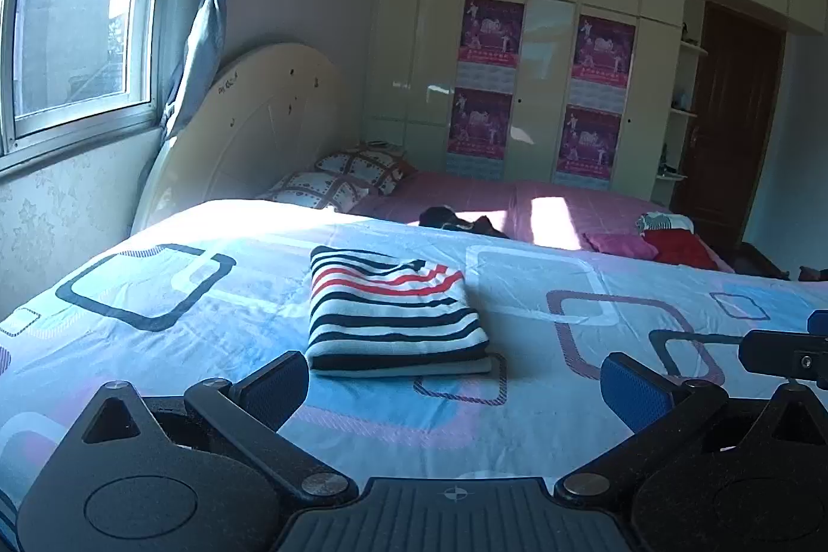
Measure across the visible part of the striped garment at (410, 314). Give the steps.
Actual span ≈ 24.3 cm
Endpoints: (310, 310), (478, 317)
Span in pixels = √((478 - 310)² + (317 - 310)²) = 168 px
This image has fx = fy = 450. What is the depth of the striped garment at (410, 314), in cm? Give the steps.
Distance from the camera = focal length × actual span / span in pixels = 450 × 24.3 / 168 = 65.1 cm
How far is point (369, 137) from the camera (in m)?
3.072
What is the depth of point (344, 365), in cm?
55.4
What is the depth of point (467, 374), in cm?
59.2
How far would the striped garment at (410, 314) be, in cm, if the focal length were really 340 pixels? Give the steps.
Distance from the camera = focal length × actual span / span in pixels = 340 × 24.3 / 168 = 49.2 cm
